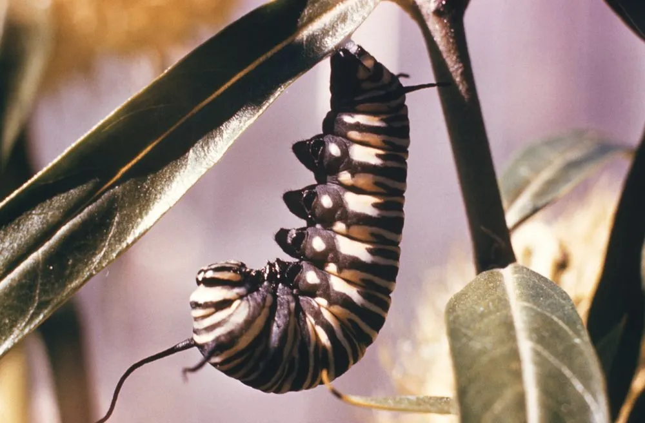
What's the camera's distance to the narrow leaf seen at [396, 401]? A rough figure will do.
About 3 in.

